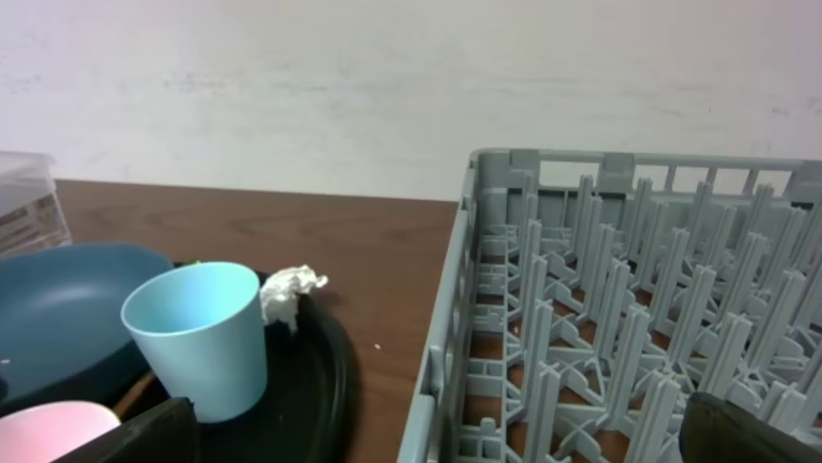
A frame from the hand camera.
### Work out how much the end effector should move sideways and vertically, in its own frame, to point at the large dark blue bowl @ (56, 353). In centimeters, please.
left by 29.7cm / down by 14.4cm

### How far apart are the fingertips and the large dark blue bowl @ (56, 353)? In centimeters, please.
roughly 40.1cm

